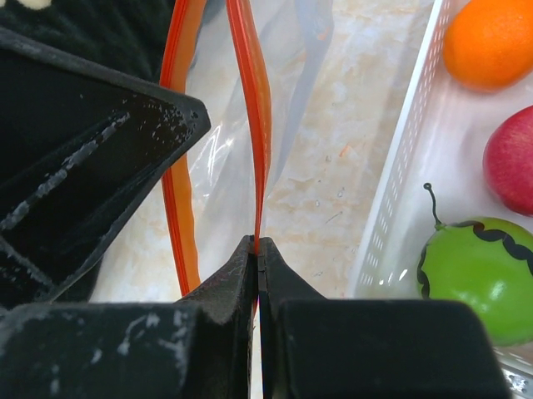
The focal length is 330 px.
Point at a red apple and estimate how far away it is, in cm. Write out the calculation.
Pixel: (508, 158)
Edges: (508, 119), (508, 208)
Size in pixels = 208 - 119 = 89 px
Physical size ≈ 6.2 cm
Depth = focal length × physical size / size in pixels = 330 × 6.2 / 89 = 23.0 cm
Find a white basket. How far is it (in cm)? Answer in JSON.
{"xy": [446, 122], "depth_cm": 29.5}
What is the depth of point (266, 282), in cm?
9.5
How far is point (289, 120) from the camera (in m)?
0.363
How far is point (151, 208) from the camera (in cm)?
40.4
